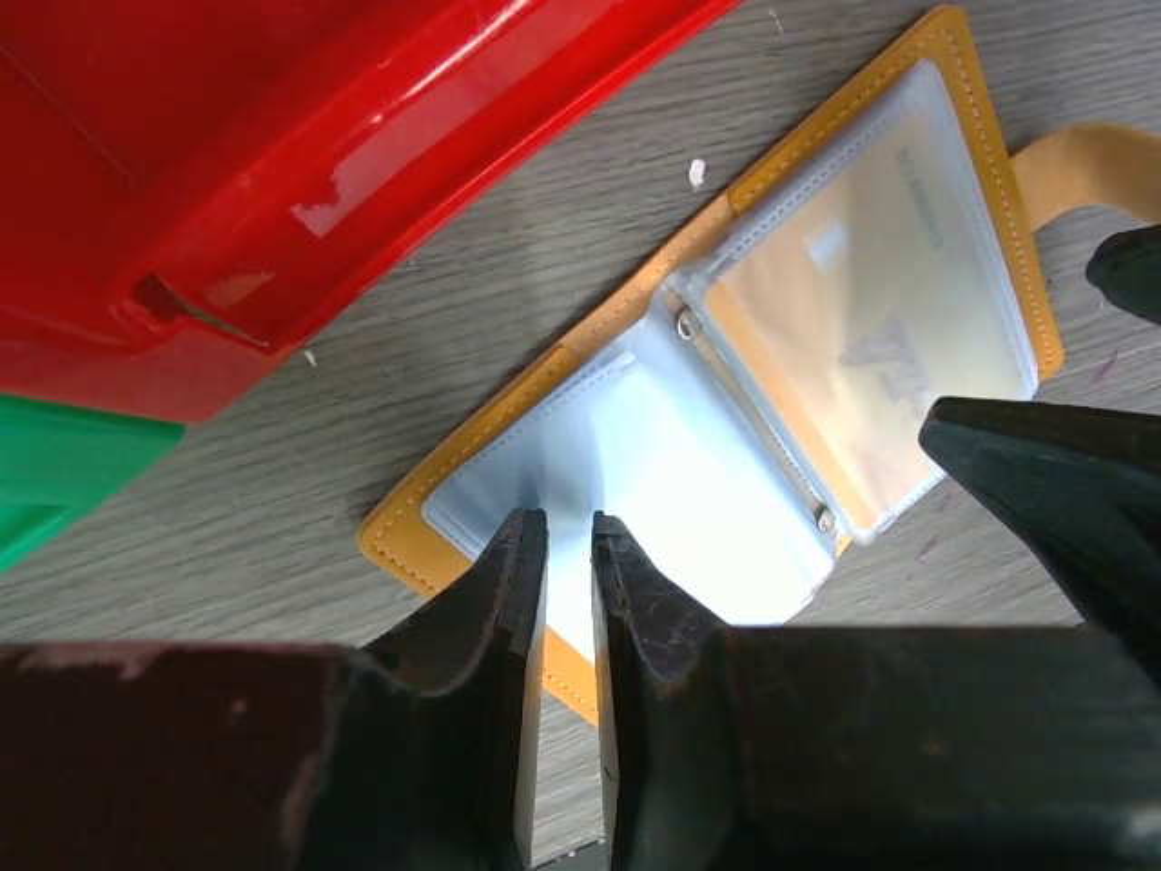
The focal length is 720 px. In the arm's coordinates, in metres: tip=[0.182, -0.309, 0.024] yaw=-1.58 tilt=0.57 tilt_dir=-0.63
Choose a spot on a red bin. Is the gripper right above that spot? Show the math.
Red bin: at (220, 164)
Spot straight below the gripper: (562, 520)
Error right in the image: about -0.051 m
Error up in the image: about 0.074 m
Image right, in the arm's axes = (cos(yaw), sin(yaw)) = (cos(-1.58), sin(-1.58)) = (-0.009, -1.000)
Image up, in the arm's axes = (-sin(yaw), cos(yaw)) = (1.000, -0.009)
Move = error right * image right + error up * image up = -0.051 * (-0.009, -1.000) + 0.074 * (1.000, -0.009) = (0.074, 0.050) m
New position = tip + move = (0.182, -0.309) + (0.074, 0.050) = (0.256, -0.259) m
Distance to move = sqrt(0.074^2 + 0.050^2) = 0.089 m
Lined up (within 0.02 m)? 0.089 >= 0.02, so no
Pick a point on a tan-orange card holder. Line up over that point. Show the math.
Tan-orange card holder: at (1078, 167)
Spot straight below the gripper: (562, 520)
Error right in the image: about 0.123 m
Error up in the image: about 0.069 m
Image right, in the arm's axes = (cos(yaw), sin(yaw)) = (cos(-1.58), sin(-1.58)) = (-0.009, -1.000)
Image up, in the arm's axes = (-sin(yaw), cos(yaw)) = (1.000, -0.009)
Move = error right * image right + error up * image up = 0.123 * (-0.009, -1.000) + 0.069 * (1.000, -0.009) = (0.068, -0.124) m
New position = tip + move = (0.182, -0.309) + (0.068, -0.124) = (0.250, -0.433) m
Distance to move = sqrt(0.068^2 + (-0.124)^2) = 0.141 m
Lined up before moving (within 0.02 m)? 0.141 >= 0.02, so no
